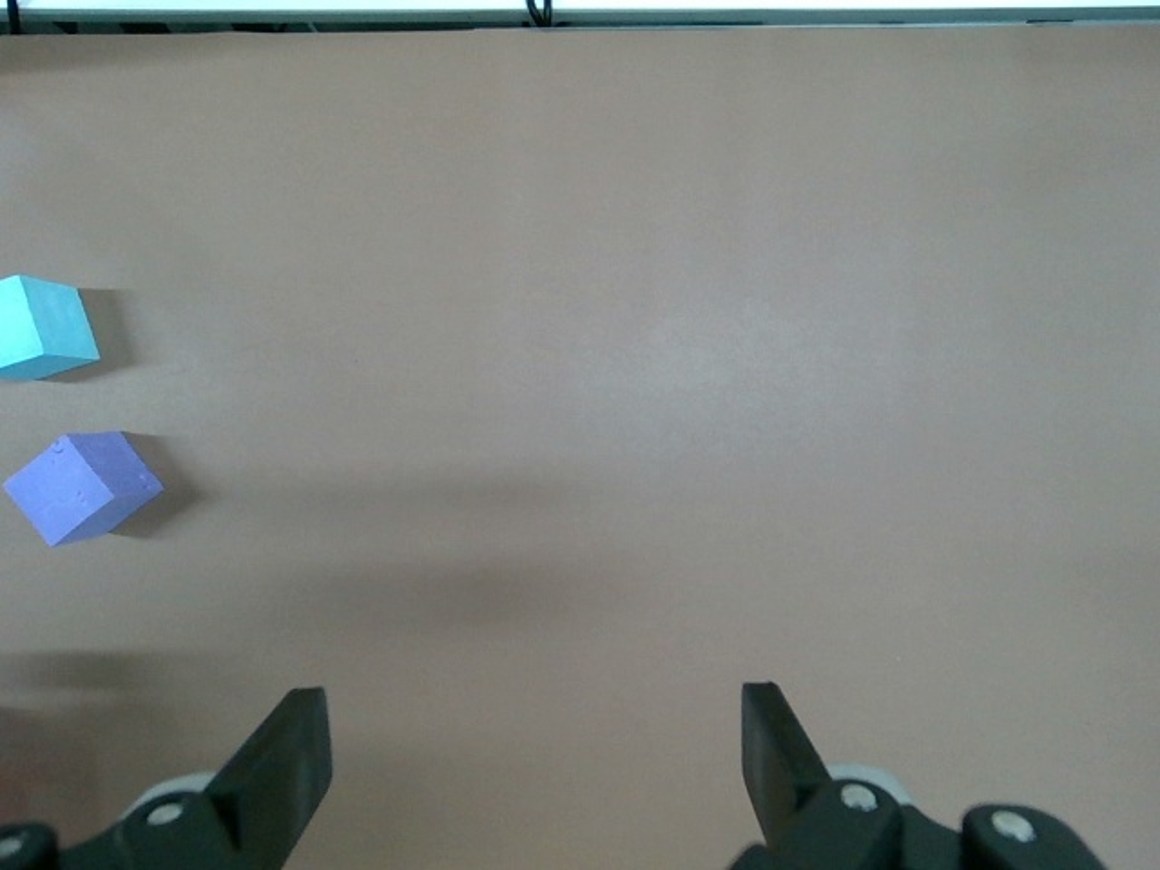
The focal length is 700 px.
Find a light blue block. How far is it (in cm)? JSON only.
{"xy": [46, 334], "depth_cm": 51.2}
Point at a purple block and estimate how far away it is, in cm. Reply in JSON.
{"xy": [91, 481], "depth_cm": 50.8}
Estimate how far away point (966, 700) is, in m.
0.562
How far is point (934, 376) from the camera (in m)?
0.553
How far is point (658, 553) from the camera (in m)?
0.563
